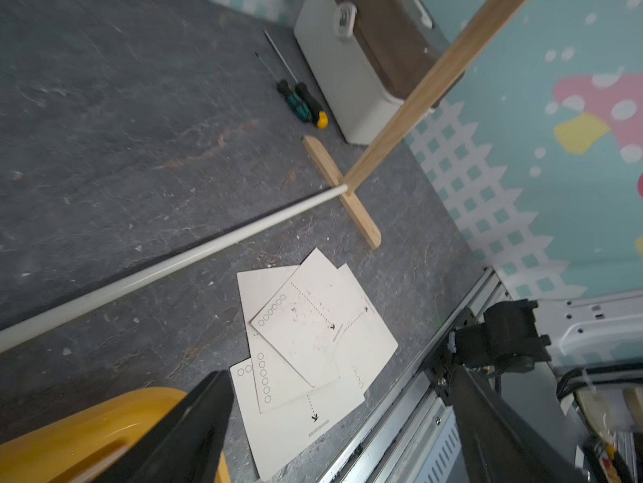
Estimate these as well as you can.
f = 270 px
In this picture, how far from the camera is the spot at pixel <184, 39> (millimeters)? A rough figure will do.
436
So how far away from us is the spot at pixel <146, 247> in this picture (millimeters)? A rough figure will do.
288
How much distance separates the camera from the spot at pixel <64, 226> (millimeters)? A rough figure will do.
262
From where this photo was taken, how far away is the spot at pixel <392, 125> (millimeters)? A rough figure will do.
355
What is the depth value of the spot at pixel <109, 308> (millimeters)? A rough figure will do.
254
